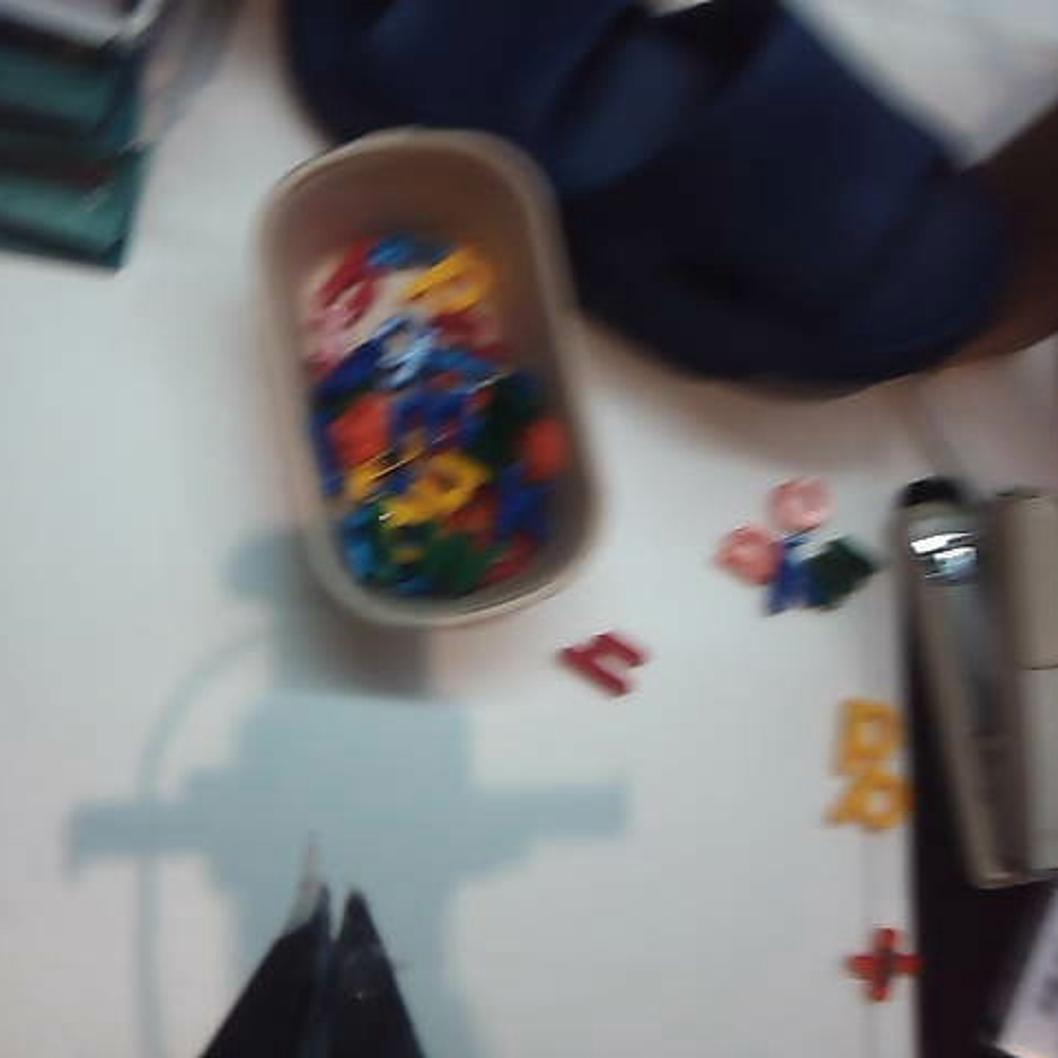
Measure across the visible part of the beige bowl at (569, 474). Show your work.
Actual size: about 19.5 cm
Edge pixels: (383, 132), (462, 624)
Size in the image = sqrt((462 - 383)^2 + (624 - 132)^2) = 498 px
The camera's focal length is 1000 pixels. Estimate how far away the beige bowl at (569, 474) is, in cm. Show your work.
Distance = focal length * actual size / size in the image = 1000 * 19.5 / 498 = 39.2 cm
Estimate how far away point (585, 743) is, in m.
0.412
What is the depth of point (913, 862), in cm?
42.3
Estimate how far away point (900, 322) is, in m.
0.406
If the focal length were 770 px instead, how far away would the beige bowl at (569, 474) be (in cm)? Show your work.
Distance = focal length * actual size / size in the image = 770 * 19.5 / 498 = 30.2 cm
